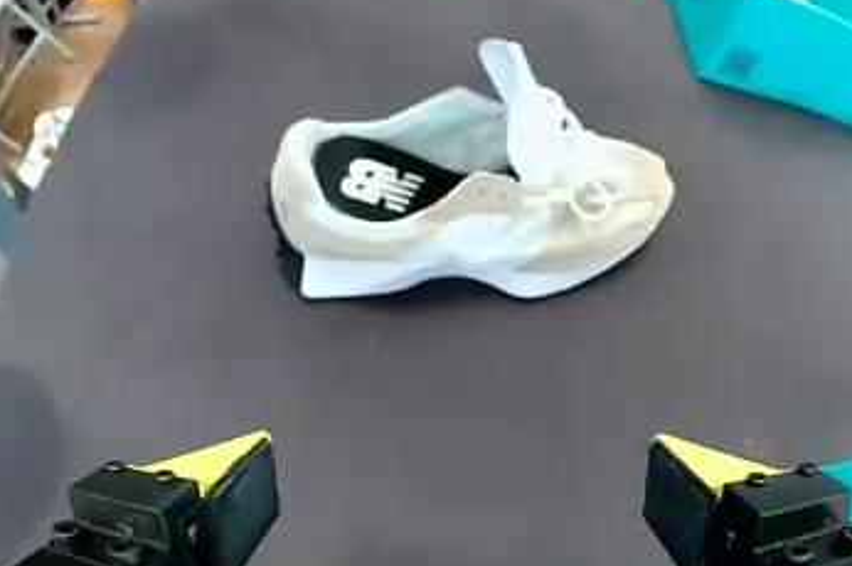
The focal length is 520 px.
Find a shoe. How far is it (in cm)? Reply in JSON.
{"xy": [469, 185], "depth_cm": 27.6}
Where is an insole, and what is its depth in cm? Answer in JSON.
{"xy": [375, 180], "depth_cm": 31.7}
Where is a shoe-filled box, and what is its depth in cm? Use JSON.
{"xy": [808, 33], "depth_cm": 41.4}
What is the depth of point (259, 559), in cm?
27.3
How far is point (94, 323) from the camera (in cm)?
32.3
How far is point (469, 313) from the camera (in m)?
0.36
